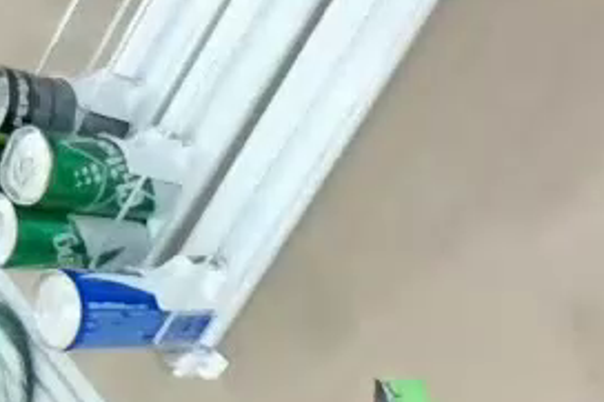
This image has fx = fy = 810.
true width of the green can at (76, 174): 4.9 cm.
